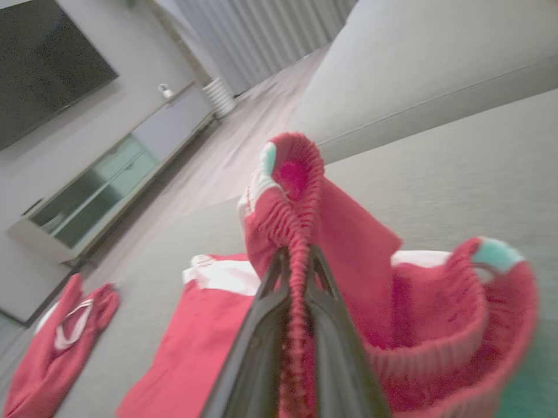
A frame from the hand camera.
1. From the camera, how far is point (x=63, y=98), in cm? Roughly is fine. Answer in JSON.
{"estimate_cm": 229}
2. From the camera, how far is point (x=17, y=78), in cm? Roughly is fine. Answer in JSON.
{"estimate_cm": 208}
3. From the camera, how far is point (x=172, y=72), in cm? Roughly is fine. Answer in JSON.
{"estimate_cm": 326}
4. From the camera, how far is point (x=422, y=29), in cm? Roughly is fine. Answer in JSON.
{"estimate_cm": 58}
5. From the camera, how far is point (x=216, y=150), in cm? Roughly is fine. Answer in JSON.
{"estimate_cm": 252}
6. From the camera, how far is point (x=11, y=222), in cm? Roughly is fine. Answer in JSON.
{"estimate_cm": 191}
